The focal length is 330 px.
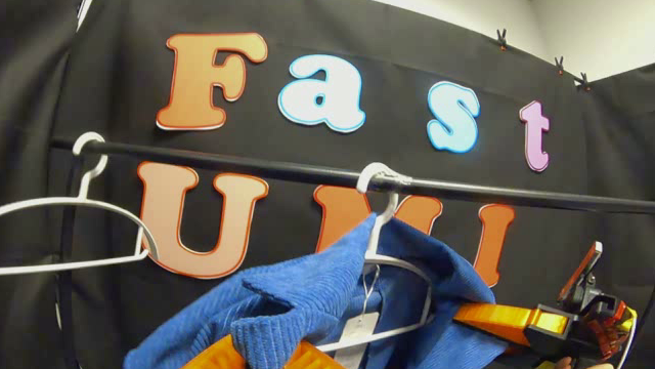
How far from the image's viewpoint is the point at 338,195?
2.544ft

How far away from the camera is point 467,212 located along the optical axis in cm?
90.1

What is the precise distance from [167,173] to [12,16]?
0.56 m

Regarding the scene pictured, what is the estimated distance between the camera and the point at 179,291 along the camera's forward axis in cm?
69.6

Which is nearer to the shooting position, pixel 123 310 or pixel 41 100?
pixel 41 100

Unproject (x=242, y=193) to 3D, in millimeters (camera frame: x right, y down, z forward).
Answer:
(-191, 23, 716)

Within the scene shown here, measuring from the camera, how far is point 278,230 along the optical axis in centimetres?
74.4

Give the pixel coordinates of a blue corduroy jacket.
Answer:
(309, 304)

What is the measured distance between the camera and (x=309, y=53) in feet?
2.58

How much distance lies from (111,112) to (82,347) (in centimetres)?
75.4

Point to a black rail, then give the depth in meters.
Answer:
(514, 198), 0.290 meters

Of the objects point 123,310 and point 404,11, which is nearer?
point 123,310

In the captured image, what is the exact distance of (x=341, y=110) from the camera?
2.604 feet

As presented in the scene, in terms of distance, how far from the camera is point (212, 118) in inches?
27.63

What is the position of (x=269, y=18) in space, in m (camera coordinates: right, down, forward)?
(-0.138, -0.504, 0.766)

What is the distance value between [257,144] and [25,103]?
567mm

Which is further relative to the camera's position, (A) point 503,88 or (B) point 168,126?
(A) point 503,88

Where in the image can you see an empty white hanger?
[43,243]

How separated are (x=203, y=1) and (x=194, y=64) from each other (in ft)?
0.79

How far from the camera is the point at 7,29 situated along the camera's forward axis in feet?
1.10
